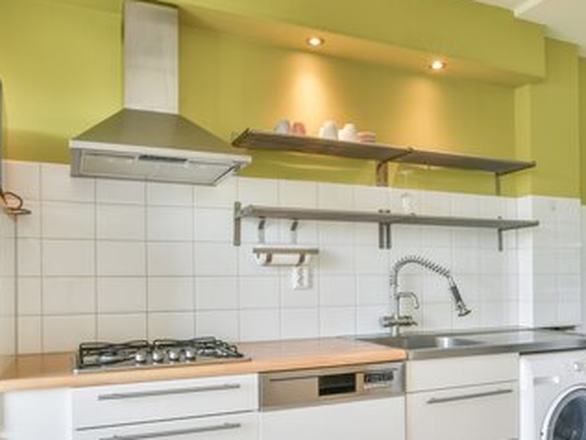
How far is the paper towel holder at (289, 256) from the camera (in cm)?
247.9
